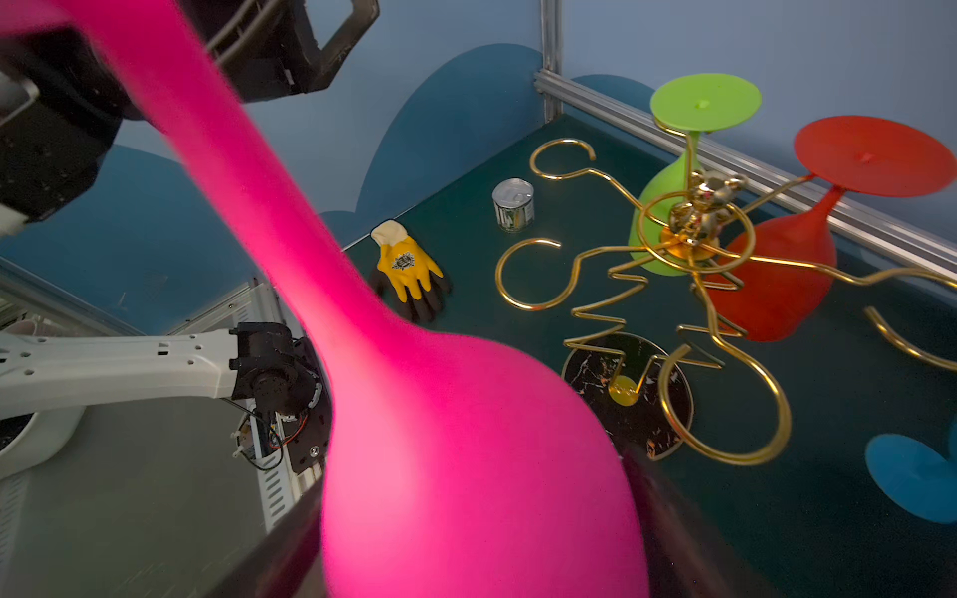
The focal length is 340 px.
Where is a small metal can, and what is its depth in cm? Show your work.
Pixel: (512, 205)
Edges: (494, 206), (533, 204)
Size in the image = √((533 - 494)² + (206 - 204)²) = 39 px
Physical size ≈ 7.1 cm
Distance = focal length · physical size / size in the image = 340 · 7.1 / 39 = 61.9 cm
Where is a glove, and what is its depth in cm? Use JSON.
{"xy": [407, 263], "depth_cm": 61.7}
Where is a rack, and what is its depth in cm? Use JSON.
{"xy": [691, 228], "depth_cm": 21.0}
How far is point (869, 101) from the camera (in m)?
0.408
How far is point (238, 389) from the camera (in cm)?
40.4
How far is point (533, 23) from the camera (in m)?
0.724
